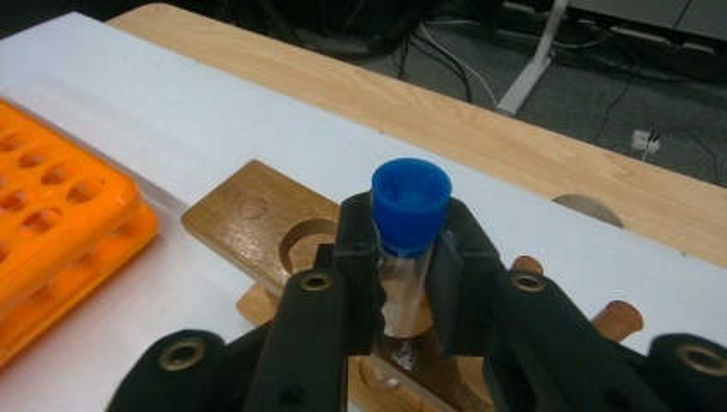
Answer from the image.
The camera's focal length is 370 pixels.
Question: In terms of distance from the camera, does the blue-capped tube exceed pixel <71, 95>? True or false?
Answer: false

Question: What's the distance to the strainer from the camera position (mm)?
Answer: not in frame

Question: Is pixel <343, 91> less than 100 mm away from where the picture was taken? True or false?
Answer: false

